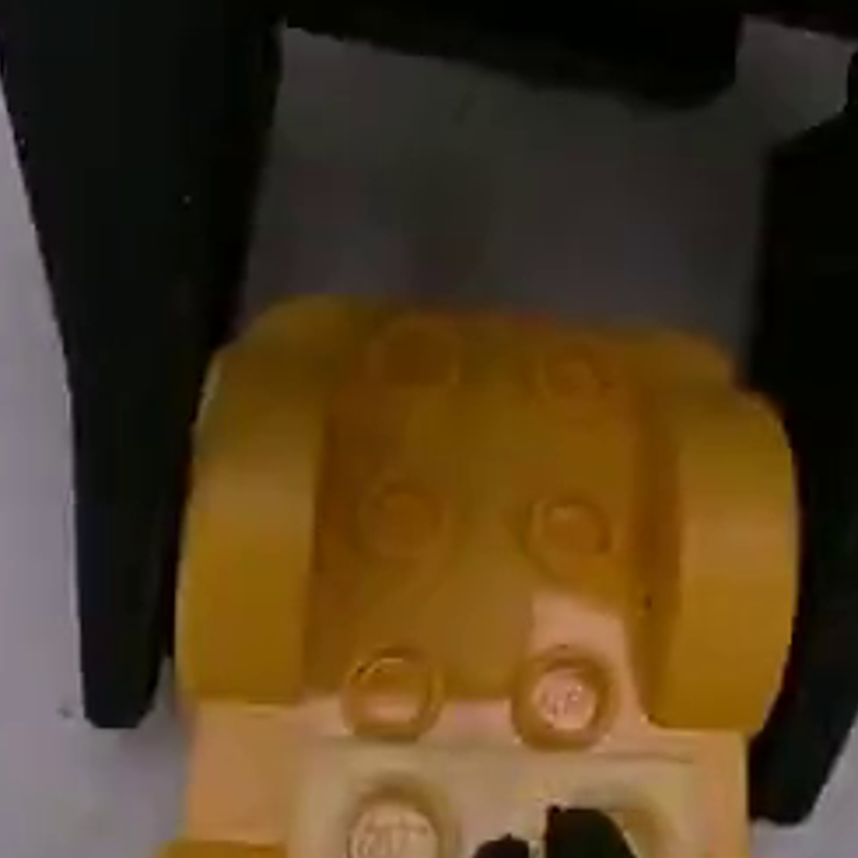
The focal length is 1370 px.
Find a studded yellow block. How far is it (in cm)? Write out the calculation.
Location: (492, 569)
Edges: (193, 750), (753, 729)
Size in pixels = sqrt((753 - 193)**2 + (750 - 729)**2) = 560 px
True size ~ 4.7 cm
Depth = focal length * true size / size in pixels = 1370 * 4.7 / 560 = 11.5 cm
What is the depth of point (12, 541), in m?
0.146
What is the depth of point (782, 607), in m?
0.114
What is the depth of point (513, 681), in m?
0.113
